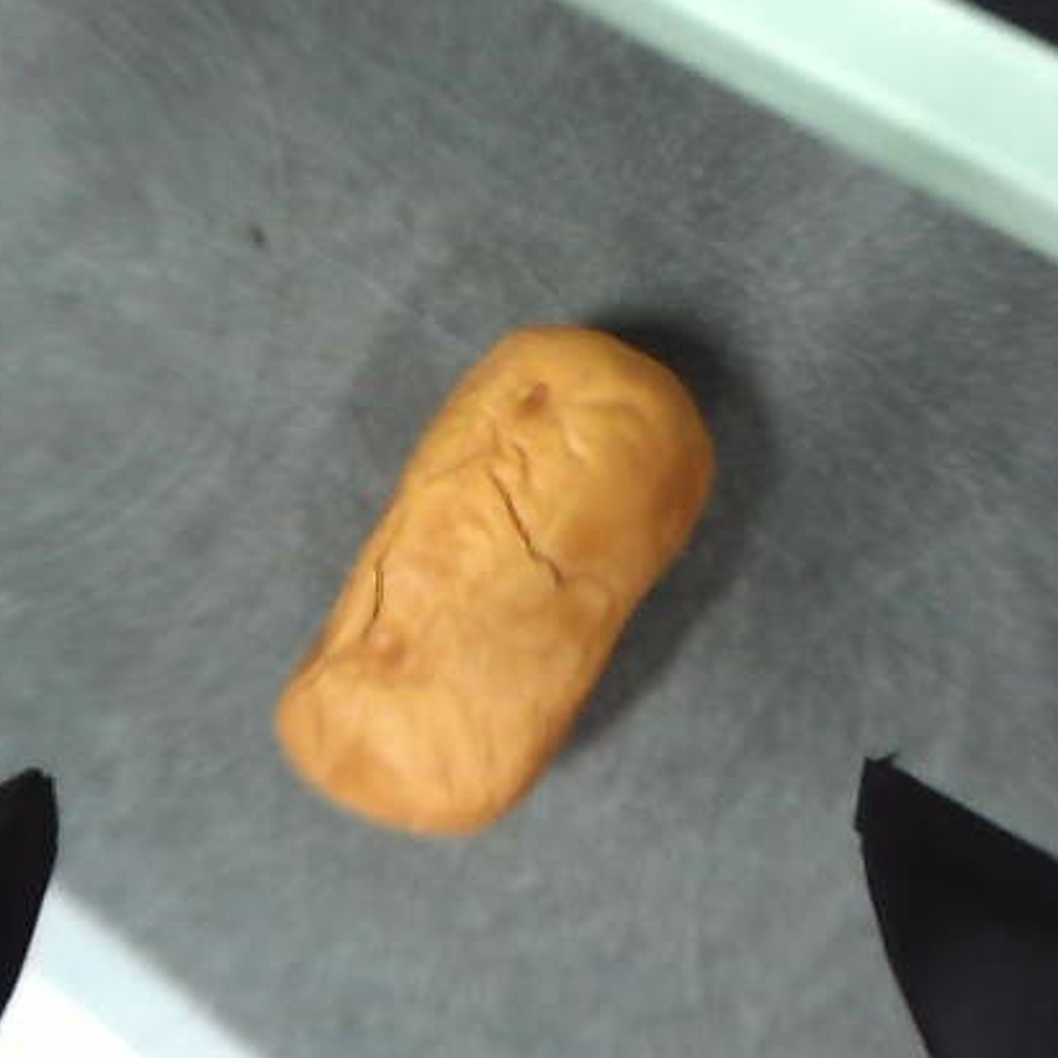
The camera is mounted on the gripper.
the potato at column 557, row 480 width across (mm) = 42
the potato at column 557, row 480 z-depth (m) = 0.181
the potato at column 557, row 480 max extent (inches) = 3.5
